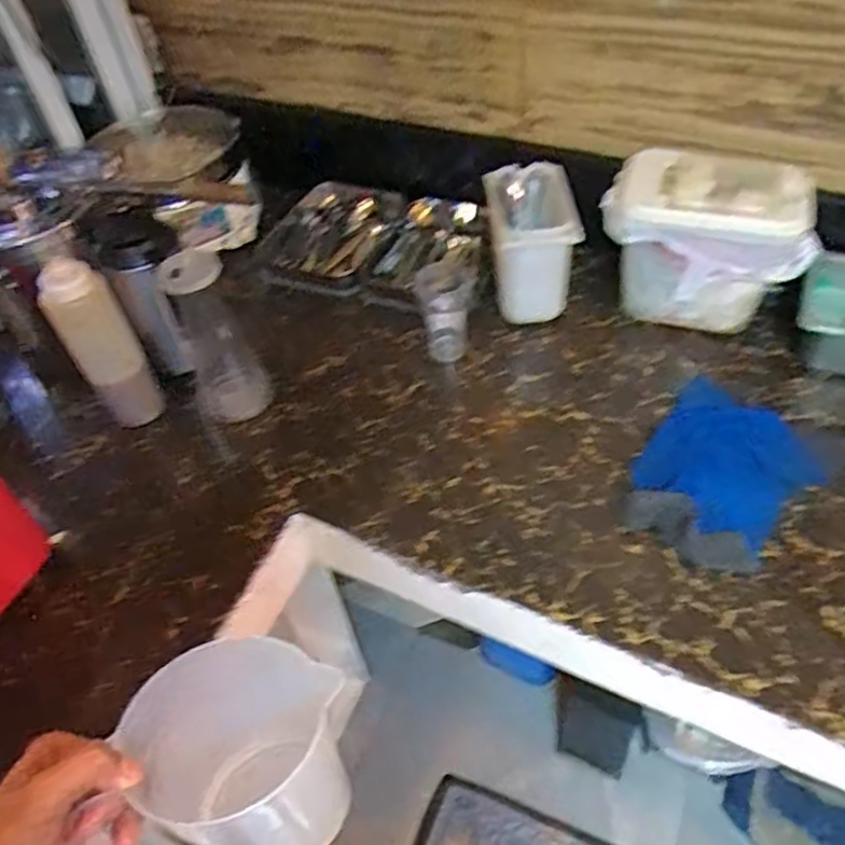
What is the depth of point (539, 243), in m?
1.061
